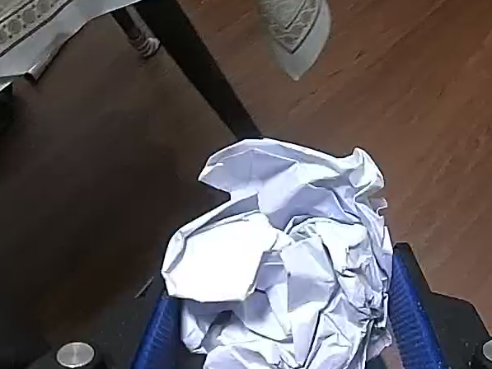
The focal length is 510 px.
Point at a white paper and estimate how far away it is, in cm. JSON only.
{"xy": [281, 277], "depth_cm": 10.0}
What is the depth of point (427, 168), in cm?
75.5
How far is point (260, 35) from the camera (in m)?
1.073
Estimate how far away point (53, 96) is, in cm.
110.2
